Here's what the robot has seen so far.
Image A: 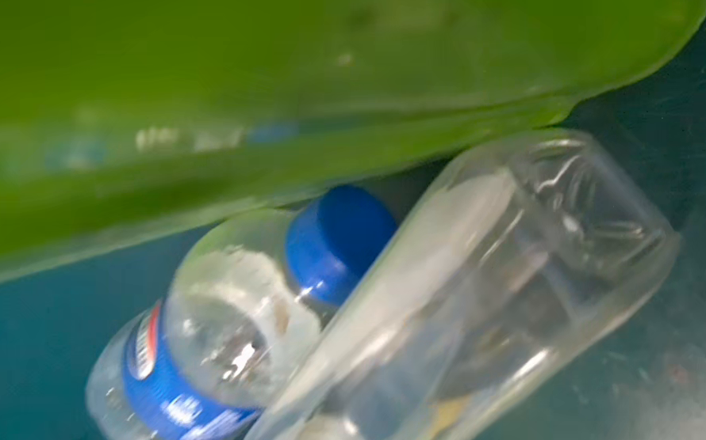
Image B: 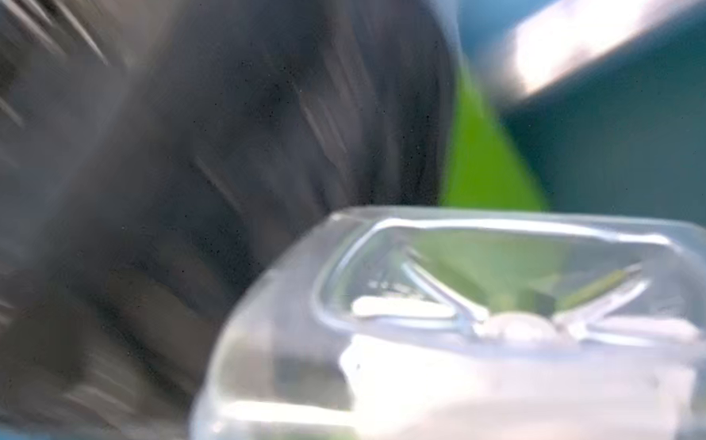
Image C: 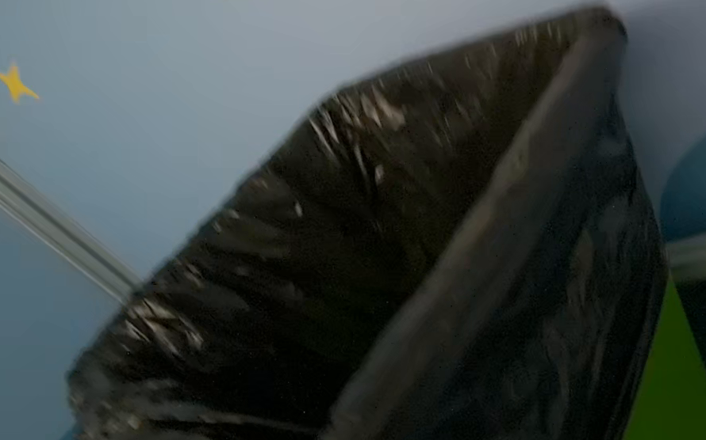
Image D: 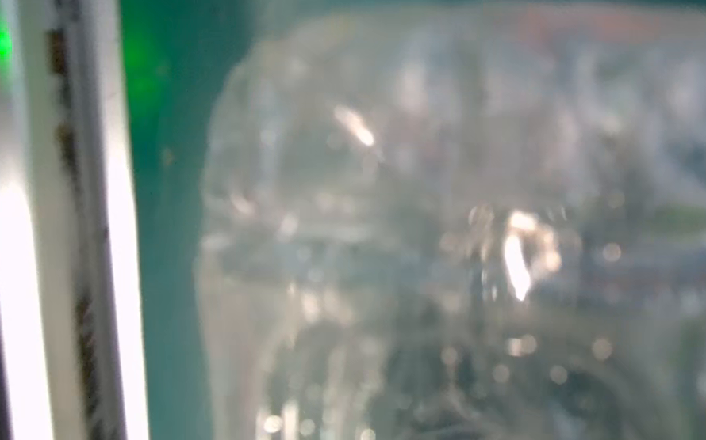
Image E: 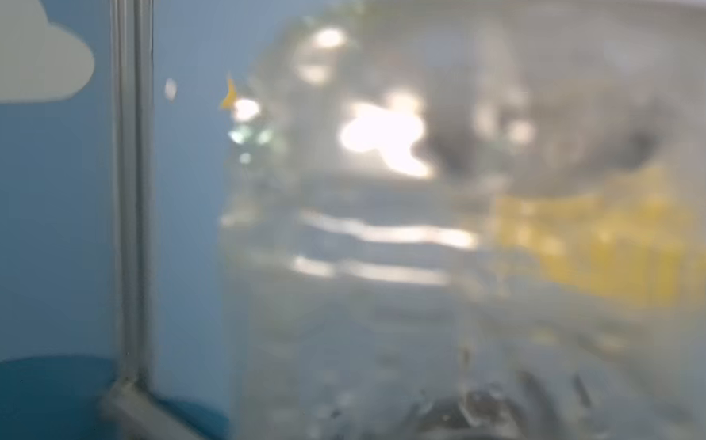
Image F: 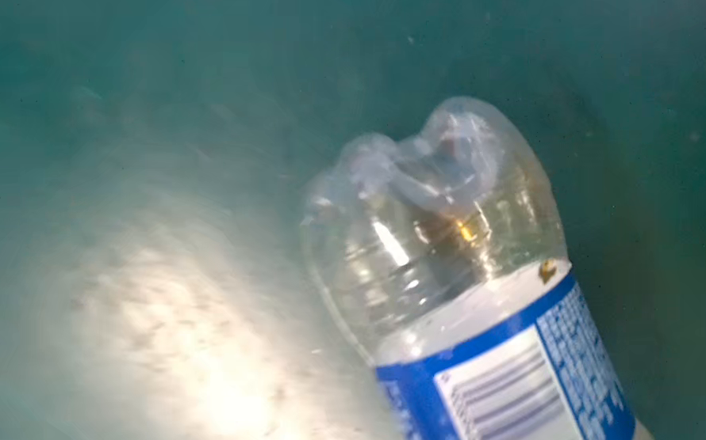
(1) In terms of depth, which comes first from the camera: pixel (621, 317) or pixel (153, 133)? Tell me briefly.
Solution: The closer one is pixel (621, 317).
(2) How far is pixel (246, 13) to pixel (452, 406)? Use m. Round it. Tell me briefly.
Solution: About 0.13 m apart.
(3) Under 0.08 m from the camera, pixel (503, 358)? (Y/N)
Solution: N
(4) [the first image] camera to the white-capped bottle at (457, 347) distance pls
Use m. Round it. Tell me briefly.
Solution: Approximately 0.11 m.
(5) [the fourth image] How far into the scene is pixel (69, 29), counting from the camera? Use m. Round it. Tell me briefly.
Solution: Roughly 0.13 m from the viewpoint.
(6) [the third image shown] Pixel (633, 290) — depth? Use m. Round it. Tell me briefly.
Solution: Depth: 0.28 m.
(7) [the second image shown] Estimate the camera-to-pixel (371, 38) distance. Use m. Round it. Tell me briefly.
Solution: Somewhere near 0.26 m.
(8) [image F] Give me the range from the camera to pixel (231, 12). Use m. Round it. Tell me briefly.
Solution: Around 0.18 m.
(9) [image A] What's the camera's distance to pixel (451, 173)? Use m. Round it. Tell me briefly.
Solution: About 0.10 m from the camera.
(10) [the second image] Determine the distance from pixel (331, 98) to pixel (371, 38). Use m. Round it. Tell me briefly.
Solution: ~0.05 m
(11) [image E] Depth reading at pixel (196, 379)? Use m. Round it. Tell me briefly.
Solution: Its depth is about 0.84 m.
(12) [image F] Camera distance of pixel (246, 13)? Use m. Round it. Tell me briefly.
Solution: Around 0.18 m.
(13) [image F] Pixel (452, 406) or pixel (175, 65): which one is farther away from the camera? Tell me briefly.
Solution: Probably pixel (175, 65).
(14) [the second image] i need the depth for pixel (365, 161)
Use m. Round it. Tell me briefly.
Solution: 0.24 m.
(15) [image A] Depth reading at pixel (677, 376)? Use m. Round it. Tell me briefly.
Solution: Somewhere near 0.13 m.
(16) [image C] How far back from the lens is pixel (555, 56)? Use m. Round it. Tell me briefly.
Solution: 0.31 m, roughly.
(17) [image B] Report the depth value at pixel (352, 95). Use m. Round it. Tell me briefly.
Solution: Pixel (352, 95) sits about 0.24 m away.
